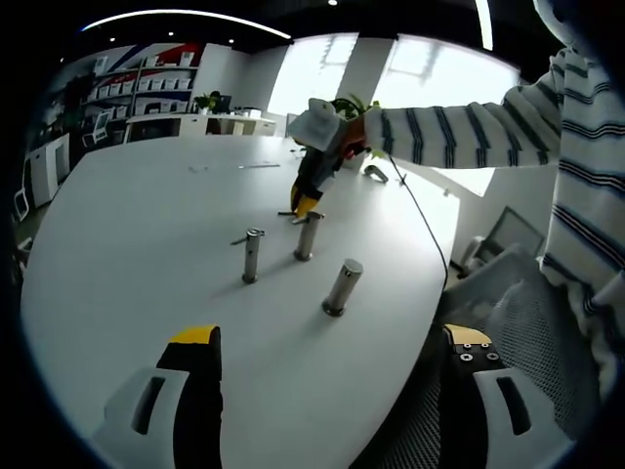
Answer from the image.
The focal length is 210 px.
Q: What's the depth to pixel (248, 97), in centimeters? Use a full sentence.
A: In camera coordinates, pixel (248, 97) has a depth of 386.8 cm.
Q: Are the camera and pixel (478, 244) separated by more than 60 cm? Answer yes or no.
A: Yes
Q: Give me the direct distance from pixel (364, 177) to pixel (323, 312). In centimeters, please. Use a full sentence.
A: As the crow flies, pixel (364, 177) to pixel (323, 312) is 76.6 cm.
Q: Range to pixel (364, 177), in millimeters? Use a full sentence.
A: Pixel (364, 177) appears at a camera distance of 875 mm.
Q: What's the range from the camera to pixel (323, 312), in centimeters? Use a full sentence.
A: The distance between the lens and pixel (323, 312) is 21.6 cm.
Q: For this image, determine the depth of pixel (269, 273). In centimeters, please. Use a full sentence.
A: In camera coordinates, pixel (269, 273) has a depth of 24.1 cm.
